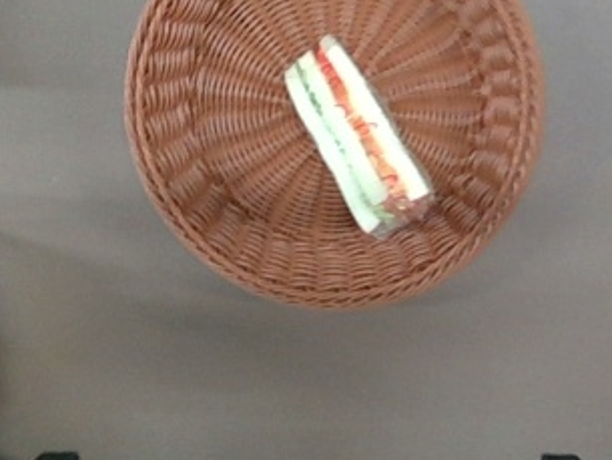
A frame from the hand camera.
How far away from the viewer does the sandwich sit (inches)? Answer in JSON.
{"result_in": 20.2}

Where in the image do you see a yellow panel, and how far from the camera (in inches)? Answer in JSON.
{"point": null, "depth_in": null}

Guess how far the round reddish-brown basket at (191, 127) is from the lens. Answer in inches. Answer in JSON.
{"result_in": 23.4}

